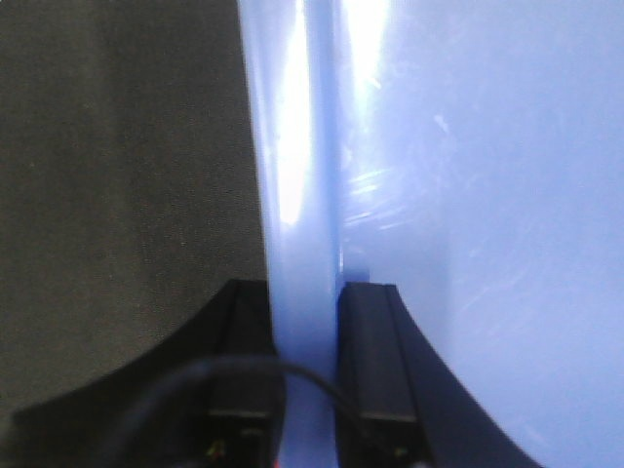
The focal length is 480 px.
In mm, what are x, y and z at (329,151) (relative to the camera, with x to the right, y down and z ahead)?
(8, -17, 138)

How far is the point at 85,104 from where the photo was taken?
0.969 ft

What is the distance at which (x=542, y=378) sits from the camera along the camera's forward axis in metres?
0.157

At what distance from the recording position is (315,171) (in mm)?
99

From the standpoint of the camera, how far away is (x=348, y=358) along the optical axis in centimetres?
8.6

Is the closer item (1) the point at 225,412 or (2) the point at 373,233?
(1) the point at 225,412

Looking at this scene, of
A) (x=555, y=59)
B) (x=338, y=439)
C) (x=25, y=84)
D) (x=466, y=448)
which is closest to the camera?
(x=466, y=448)

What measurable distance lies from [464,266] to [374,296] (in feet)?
0.178

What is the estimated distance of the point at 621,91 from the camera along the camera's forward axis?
0.132m

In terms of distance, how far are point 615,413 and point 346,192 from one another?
0.381 ft

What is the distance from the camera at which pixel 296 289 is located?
9.6 centimetres

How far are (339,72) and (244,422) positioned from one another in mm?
97

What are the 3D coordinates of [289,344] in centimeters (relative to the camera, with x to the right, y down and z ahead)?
(-0.2, 2.6, 9.5)

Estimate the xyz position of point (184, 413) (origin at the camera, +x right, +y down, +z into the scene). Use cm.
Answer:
(-1.6, 2.8, 6.8)

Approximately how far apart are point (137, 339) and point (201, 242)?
0.238 ft

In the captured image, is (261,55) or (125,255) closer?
(261,55)

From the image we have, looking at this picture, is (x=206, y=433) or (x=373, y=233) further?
(x=373, y=233)

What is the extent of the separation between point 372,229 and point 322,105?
1.64 inches

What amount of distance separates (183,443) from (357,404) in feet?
0.084

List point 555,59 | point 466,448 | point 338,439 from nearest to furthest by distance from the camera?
1. point 466,448
2. point 338,439
3. point 555,59

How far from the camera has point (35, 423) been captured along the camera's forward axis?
6.1 cm

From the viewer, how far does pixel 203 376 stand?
0.076m

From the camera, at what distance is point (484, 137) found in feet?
0.451
